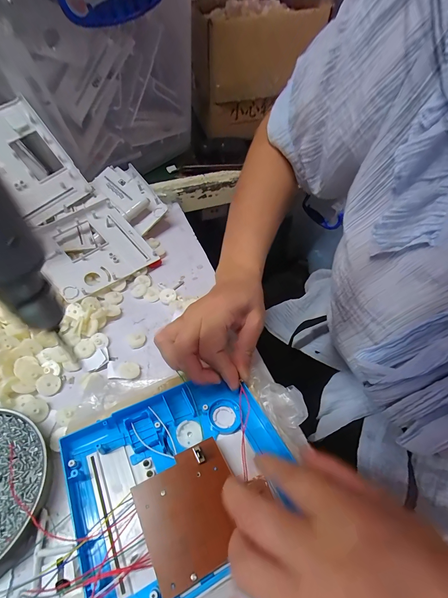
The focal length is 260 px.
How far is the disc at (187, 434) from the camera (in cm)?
22.9
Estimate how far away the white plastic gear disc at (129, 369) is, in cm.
29.8
